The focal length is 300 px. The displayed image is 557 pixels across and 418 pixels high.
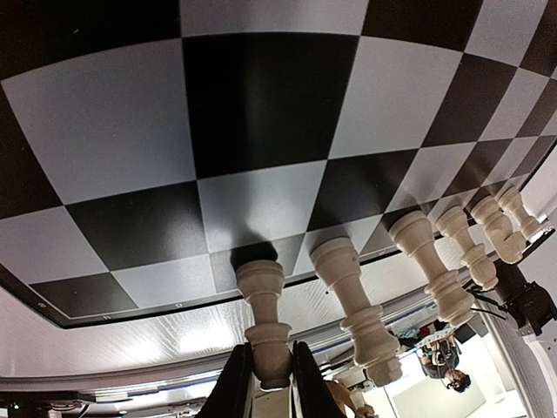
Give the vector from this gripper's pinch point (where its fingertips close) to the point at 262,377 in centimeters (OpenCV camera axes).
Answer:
(-0.2, 0.0, -1.3)

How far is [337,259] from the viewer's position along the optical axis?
101 mm

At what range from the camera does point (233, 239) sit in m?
0.085

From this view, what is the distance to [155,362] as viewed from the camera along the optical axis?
243 millimetres

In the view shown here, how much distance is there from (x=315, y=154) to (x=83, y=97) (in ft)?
0.166

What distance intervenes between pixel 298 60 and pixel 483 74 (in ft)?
0.186

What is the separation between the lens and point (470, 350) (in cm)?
352.0

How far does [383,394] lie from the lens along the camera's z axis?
368.4cm

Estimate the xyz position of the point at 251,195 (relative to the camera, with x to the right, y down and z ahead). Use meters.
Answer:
(-0.005, -0.002, 0.073)

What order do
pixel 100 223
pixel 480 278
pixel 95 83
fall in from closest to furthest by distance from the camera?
pixel 95 83 < pixel 100 223 < pixel 480 278

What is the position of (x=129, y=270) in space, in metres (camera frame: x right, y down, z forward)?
(-0.043, 0.020, 0.082)

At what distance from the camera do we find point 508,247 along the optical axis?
118mm

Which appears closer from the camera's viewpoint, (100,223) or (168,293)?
(100,223)

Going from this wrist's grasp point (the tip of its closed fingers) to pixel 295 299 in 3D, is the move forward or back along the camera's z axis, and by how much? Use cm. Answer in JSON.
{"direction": "forward", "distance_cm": 10.4}

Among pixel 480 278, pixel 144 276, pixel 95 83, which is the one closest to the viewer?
pixel 95 83

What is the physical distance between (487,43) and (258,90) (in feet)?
0.200

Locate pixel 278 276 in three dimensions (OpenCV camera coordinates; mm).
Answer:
(3, 24, 98)

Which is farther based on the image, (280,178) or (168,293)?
(168,293)

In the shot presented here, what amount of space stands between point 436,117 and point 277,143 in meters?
0.046

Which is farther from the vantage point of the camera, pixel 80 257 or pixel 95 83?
pixel 80 257

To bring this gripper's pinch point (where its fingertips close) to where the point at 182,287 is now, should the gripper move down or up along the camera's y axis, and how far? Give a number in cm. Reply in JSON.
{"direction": "up", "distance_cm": 2.3}

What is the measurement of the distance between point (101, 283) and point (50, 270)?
18 millimetres

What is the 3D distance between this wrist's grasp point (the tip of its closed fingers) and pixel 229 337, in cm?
15.1

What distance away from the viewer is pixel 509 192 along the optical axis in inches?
5.45

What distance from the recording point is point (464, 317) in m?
0.086

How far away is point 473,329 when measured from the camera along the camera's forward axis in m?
2.315

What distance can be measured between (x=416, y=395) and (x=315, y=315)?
489.3 centimetres
